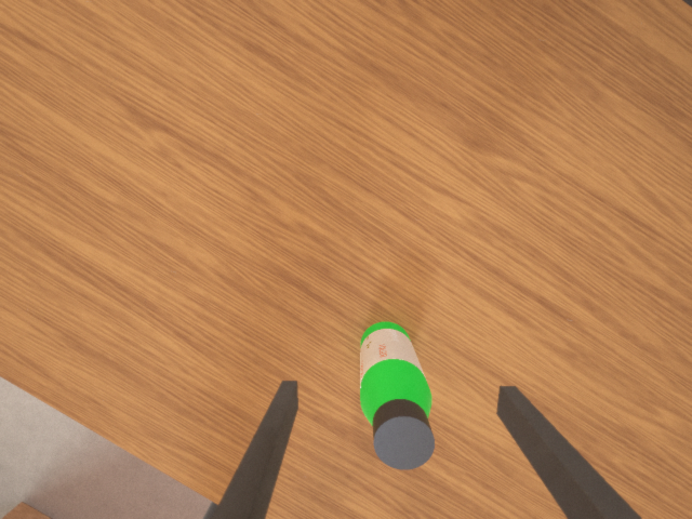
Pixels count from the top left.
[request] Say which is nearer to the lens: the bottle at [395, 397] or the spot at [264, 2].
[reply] The bottle at [395, 397], by the look of it.
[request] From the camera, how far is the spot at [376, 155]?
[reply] Somewhere near 8.3 inches.
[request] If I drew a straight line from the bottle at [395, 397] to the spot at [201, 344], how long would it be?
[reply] It comes to 7.3 inches.
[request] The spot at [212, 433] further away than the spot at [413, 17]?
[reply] Yes
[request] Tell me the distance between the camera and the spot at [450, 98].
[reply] Approximately 8.0 inches.
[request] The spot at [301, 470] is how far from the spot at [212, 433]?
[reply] Estimated: 3.6 inches.
